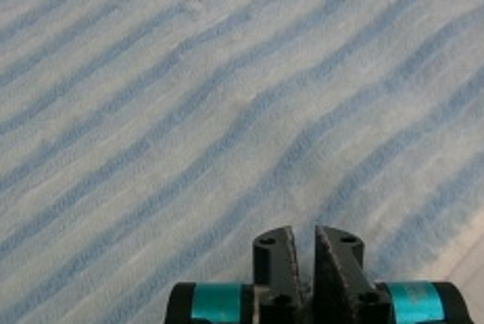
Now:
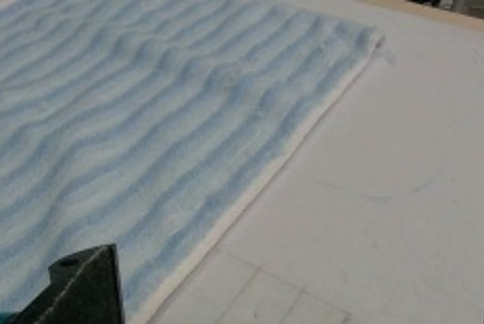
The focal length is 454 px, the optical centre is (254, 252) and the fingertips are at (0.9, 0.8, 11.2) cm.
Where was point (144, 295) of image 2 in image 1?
[476, 203]
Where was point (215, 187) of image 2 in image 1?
out of view
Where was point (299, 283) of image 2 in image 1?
out of view
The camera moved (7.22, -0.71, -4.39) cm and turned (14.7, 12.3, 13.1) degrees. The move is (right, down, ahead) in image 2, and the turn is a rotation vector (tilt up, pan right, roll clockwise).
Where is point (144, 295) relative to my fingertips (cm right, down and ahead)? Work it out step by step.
Match in image 1: (476, 203)
Lens distortion: small
Without the rotation = (476, 203) rotated by (-14.7, -12.3, -13.1) degrees = (362, 284)
Parallax in x = 362 - 144 = 218 px
Pixels from centre = 362 - 254 = 108 px
Depth = (focal length * move right - pixels from centre * move ahead) / parallax = (454 * 7.22 - 108 * (-4.39)) / 218 = (3277.88 - (-474.12)) / 218 = 3752 / 218 = 17.2 cm
Right of the camera = (x - centre x) * depth / focal length = (144 - 254) * 17.2 / 454 = -4.2 cm
Down from the camera = (y - centre y) * depth / focal length = (295 - 252) * 17.2 / 454 = 1.6 cm
From the fingertips = (right, down, depth) - fingertips = (-4.2, 1.6, 17.2) - (0.9, 0.8, 11.2) = (-5.1, 0.8, 6.0) cm
If I closed now, would that point be between the fingertips? no
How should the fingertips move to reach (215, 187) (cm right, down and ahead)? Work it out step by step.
Match in image 1: out of view, so can't triangulate
Depth: about 20.9 cm
Right of the camera = (x - centre x) * depth / focal length = (215 - 254) * 20.9 / 454 = -1.8 cm
Down from the camera = (y - centre y) * depth / focal length = (187 - 252) * 20.9 / 454 = -3.0 cm
From the fingertips = (right, down, depth) - fingertips = (-1.8, -3.0, 20.9) - (0.9, 0.8, 11.2) = (-2.7, -3.8, 9.7) cm
If I closed now, would that point be between the fingertips? no
